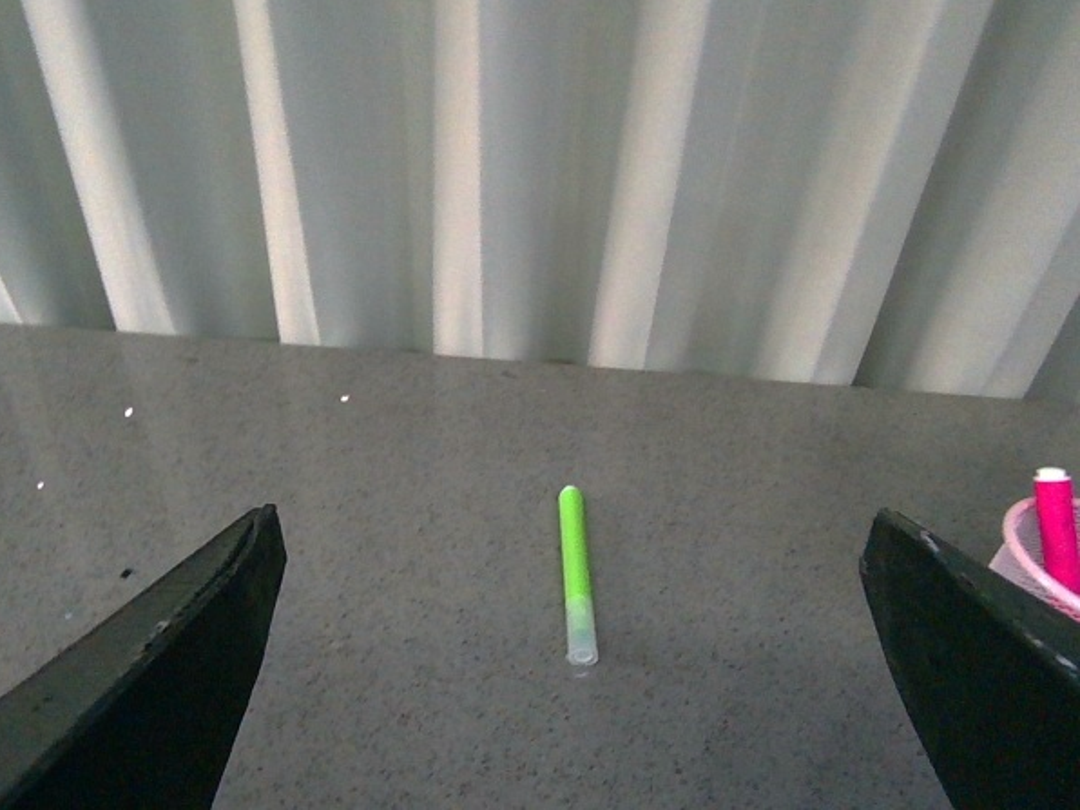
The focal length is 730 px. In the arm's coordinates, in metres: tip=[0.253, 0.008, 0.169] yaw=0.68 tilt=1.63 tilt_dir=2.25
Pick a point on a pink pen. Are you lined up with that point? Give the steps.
Pink pen: pixel (1055, 522)
Where the gripper would land, going straight down: below the image
Gap right in the image ≈ 0.287 m
Gap up in the image ≈ 0.219 m
Image right, in the arm's axes = (cos(yaw), sin(yaw)) = (cos(0.68), sin(0.68)) = (0.778, 0.629)
Image up, in the arm's axes = (-sin(yaw), cos(yaw)) = (-0.629, 0.778)
Move = gap right × image right + gap up × image up = 0.287 × (0.778, 0.629) + 0.219 × (-0.629, 0.778) = (0.086, 0.351) m
Goal = tip + move = (0.253, 0.008) + (0.086, 0.351) = (0.339, 0.359) m
Length of the move = √(0.086² + 0.351²) = 0.361 m
Lined up (within 0.02 m)? 0.361 ≥ 0.02, so no
